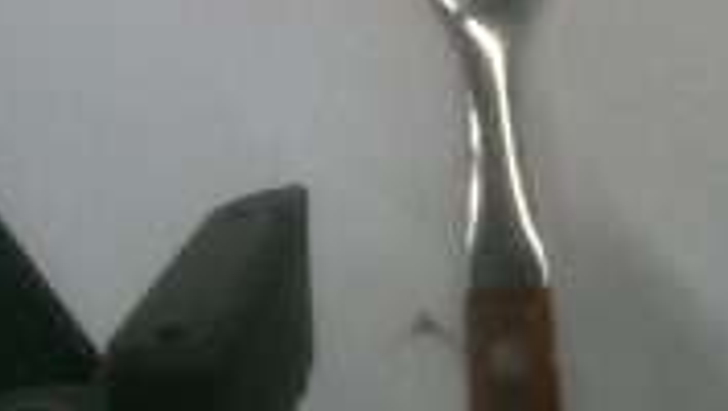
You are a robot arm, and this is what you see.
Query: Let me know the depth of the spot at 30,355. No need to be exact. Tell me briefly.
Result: About 163 millimeters from the camera.
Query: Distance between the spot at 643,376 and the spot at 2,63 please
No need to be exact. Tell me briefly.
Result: Around 124 millimeters.
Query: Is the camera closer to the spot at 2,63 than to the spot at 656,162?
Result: no
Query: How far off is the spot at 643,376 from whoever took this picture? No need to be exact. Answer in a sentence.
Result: The spot at 643,376 sits about 136 millimeters away.
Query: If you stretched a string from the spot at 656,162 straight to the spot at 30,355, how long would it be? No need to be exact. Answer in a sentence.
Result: It comes to 112 millimeters.
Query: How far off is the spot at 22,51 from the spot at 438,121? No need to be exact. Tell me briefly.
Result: ~76 millimeters
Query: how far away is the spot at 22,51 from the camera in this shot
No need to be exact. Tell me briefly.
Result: Roughly 166 millimeters from the viewpoint.
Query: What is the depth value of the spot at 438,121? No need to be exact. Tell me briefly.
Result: Around 147 millimeters.
